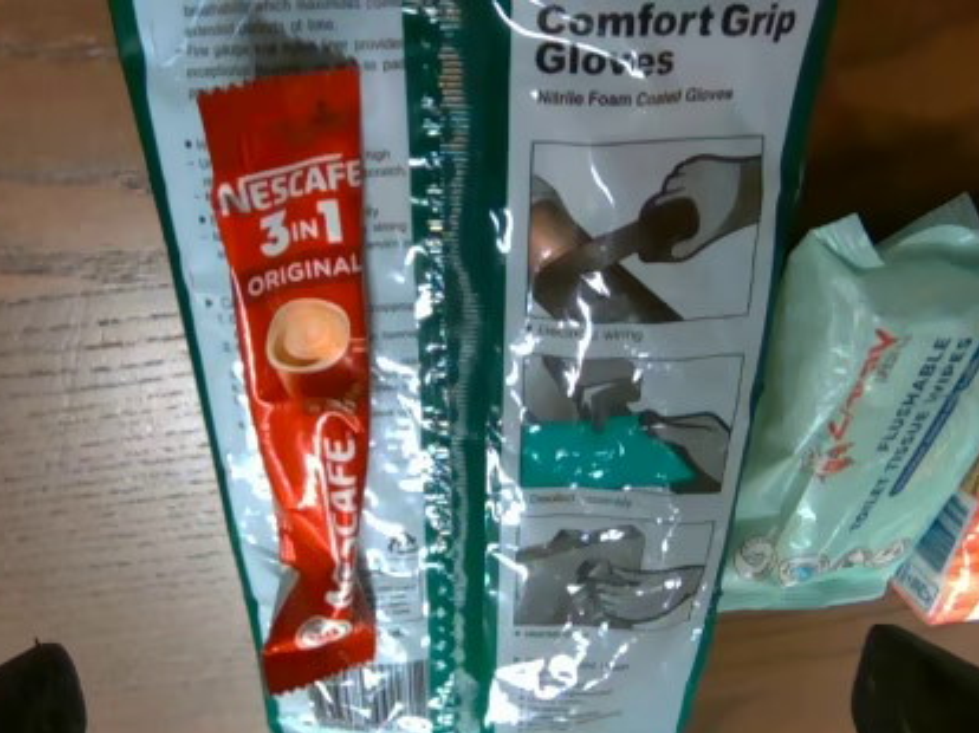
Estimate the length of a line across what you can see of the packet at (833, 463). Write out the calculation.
Real span ≈ 12.6 cm
Endpoints: (758, 608), (969, 201)
Span in pixels = √((969 - 758)² + (608 - 201)²) = 458 px
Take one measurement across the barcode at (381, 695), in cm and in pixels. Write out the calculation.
Real span ≈ 3.5 cm
Endpoints: (314, 704), (427, 690)
Span in pixels = √((427 - 314)² + (704 - 690)²) = 114 px
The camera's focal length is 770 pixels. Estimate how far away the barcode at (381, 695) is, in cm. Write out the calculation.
Distance = focal length × real span / span in pixels = 770 × 3.5 / 114 = 23.6 cm
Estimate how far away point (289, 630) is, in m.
0.202
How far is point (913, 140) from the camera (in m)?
0.180
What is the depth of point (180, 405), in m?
0.193
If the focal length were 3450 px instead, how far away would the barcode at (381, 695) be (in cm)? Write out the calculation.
Distance = focal length × real span / span in pixels = 3450 × 3.5 / 114 = 105.9 cm
